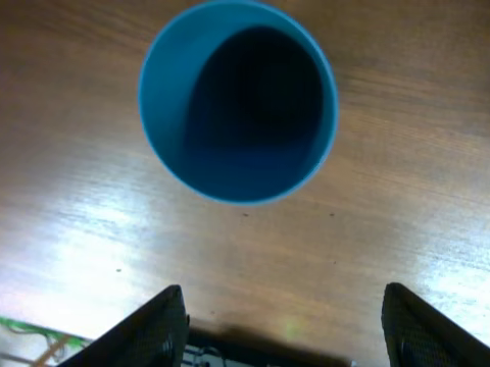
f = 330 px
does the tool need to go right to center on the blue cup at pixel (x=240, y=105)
No.
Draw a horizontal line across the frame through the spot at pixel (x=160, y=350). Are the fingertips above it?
Yes.
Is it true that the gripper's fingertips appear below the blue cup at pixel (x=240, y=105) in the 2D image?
Yes.
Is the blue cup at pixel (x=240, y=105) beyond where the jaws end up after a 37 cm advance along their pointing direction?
No.
